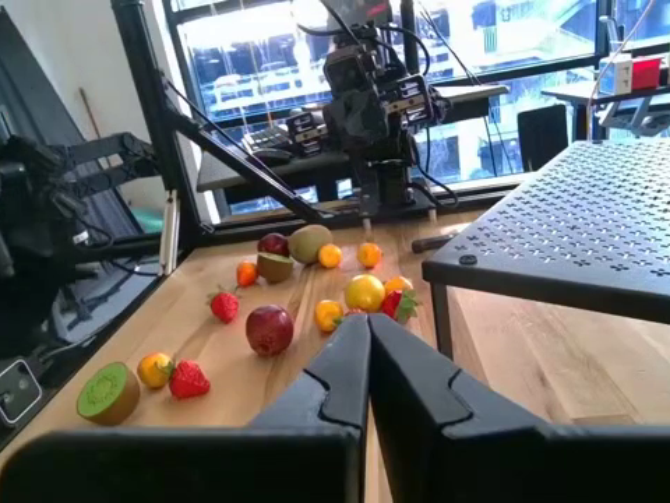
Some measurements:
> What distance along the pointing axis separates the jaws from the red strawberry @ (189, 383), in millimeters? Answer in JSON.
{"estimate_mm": 233}
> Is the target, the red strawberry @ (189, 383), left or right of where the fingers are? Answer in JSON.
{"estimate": "left"}
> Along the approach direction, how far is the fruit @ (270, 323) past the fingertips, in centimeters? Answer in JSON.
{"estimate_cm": 28.1}
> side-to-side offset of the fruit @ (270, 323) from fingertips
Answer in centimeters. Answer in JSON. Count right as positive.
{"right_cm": -6.9}
